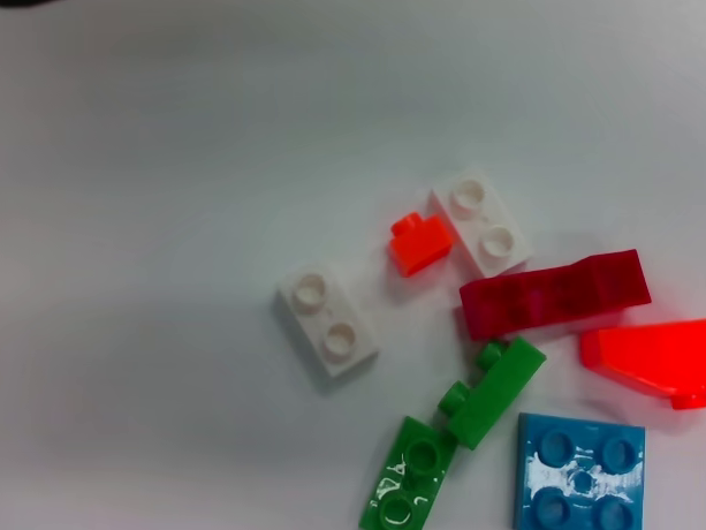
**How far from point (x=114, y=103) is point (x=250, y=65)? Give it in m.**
0.042 m

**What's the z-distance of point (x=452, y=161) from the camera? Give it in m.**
0.207 m

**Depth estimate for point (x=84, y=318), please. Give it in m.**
0.202 m

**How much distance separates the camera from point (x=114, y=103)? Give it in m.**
0.213 m

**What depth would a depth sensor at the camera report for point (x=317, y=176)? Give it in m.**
0.208 m

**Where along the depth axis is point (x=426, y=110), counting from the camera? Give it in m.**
0.211 m

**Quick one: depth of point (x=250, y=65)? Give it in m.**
0.215 m

